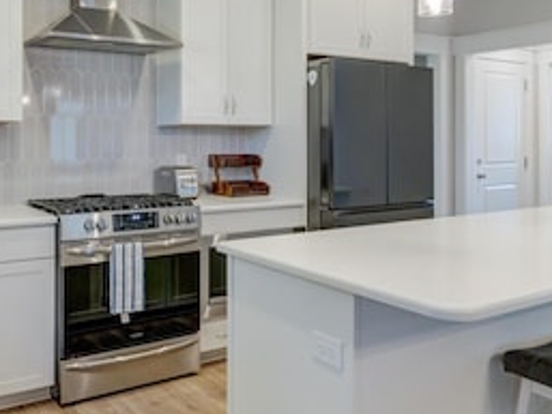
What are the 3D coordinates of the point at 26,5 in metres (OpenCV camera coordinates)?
(-1.39, -1.13, 3.27)

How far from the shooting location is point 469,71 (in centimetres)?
538

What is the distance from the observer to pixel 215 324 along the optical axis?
351 centimetres

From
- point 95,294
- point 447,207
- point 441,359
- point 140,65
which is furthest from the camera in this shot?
point 447,207

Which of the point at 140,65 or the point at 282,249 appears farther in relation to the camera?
the point at 140,65

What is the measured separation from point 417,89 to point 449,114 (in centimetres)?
159

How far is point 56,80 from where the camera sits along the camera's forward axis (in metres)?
3.42

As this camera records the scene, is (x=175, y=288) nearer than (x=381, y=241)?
No

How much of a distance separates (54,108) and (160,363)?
5.02 feet

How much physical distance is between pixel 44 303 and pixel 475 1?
4225 millimetres

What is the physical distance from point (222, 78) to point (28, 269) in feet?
5.33

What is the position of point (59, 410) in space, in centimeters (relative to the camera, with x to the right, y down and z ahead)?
(-103, 94, 293)

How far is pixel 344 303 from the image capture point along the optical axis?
5.64ft

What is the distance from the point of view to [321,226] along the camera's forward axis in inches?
146

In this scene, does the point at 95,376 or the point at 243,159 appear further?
the point at 243,159

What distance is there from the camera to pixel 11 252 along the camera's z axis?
279cm

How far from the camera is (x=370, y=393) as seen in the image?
69.5 inches

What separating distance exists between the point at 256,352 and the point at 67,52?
2.25 meters

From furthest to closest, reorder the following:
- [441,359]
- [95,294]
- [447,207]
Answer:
[447,207] → [95,294] → [441,359]

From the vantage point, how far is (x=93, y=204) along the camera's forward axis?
3105 millimetres

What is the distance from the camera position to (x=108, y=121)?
3.63 m

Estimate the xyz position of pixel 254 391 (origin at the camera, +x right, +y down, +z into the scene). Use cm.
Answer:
(-8, 60, 211)

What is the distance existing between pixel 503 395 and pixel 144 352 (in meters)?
1.74
